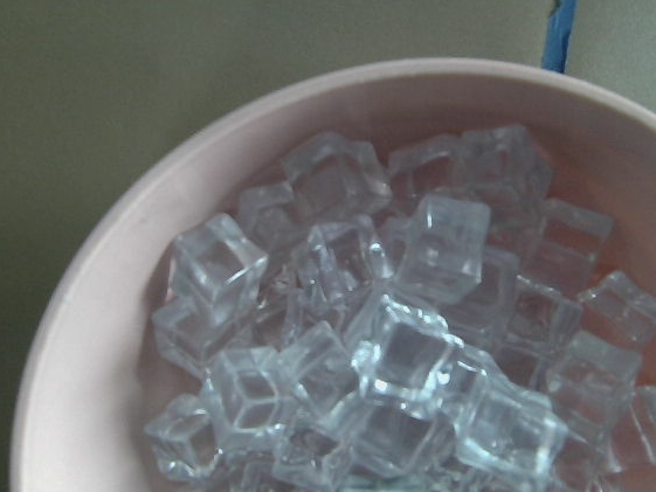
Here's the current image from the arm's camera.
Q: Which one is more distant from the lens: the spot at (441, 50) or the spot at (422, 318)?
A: the spot at (441, 50)
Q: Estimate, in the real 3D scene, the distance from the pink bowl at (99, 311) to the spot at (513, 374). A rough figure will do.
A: approximately 123 millimeters
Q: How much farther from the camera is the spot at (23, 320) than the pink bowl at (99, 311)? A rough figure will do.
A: approximately 84 millimeters
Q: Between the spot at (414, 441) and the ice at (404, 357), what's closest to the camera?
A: the ice at (404, 357)
